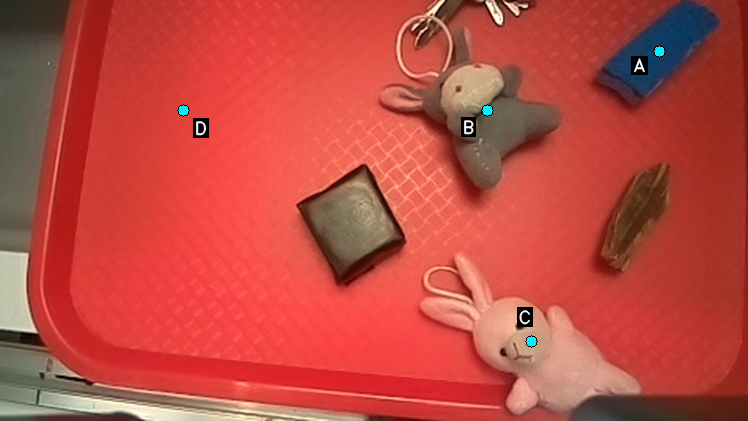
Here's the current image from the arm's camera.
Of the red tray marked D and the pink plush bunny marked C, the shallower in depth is the pink plush bunny.
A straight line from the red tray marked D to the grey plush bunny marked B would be 17.2 cm long.
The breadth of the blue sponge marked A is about 2.9 cm.
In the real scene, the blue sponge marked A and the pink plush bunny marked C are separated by 17.9 cm, point to point.
